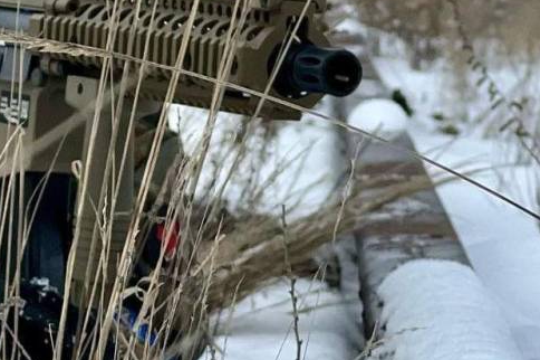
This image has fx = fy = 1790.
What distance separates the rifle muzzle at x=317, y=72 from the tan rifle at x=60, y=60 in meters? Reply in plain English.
distance from the rifle muzzle at x=317, y=72 to the tan rifle at x=60, y=60 is roughly 0.20 m

